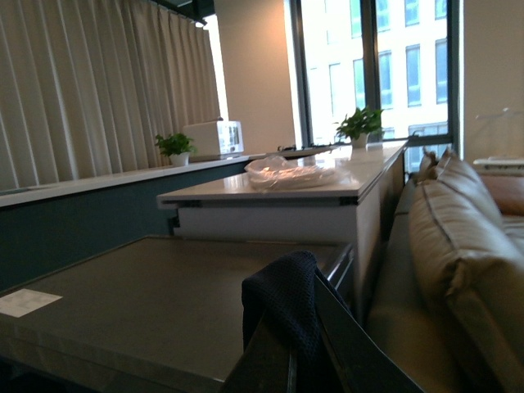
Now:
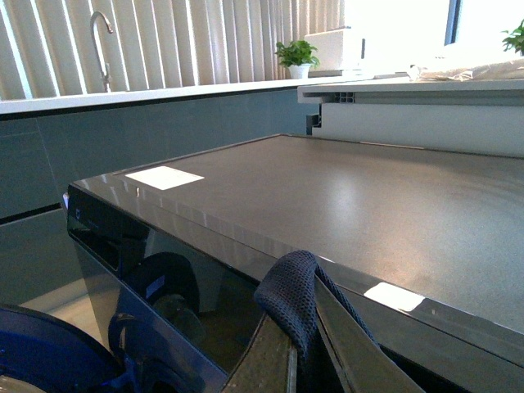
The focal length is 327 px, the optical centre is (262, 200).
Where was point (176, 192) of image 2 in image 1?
[32, 317]
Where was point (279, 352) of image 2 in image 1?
on the gripper
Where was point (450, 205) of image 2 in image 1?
hidden
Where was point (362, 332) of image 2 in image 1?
on the gripper
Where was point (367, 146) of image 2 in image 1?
[212, 243]
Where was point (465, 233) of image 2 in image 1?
hidden
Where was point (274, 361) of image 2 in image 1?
on the gripper
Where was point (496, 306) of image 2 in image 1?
hidden
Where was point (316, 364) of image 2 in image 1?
on the gripper
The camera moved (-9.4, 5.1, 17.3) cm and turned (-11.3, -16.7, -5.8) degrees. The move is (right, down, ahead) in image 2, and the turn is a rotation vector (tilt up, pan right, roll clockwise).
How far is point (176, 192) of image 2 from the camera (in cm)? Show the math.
In image 1: (32, 317)
Lens distortion: small
Without the rotation = (32, 317) rotated by (11.3, 16.7, 5.8) degrees = (153, 222)
Parallax in y = 222 - 192 = 30 px
Pixels from centre = 222 - 200 = 22 px
Depth = (focal length * move down - pixels from centre * move ahead) / parallax = (327 * 5.1 - 22 * 17.3) / 30 = (1667.7 - 380.6) / 30 = 1287.1 / 30 = 42.9 cm
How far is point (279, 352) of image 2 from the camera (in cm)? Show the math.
In image 1: it moves with the camera, so can't triangulate
Depth by eye ~ 6.5 cm
